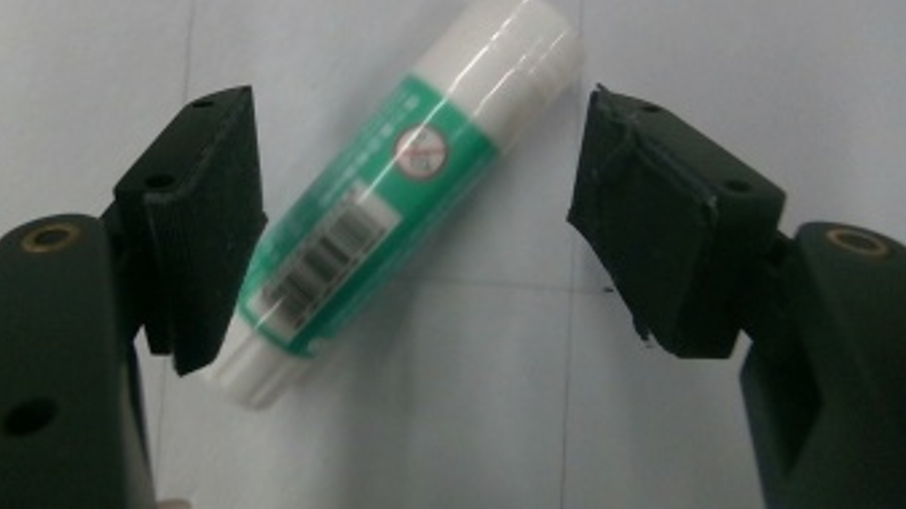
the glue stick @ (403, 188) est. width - 0.023 m
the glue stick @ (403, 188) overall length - 0.094 m
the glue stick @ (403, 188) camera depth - 0.108 m
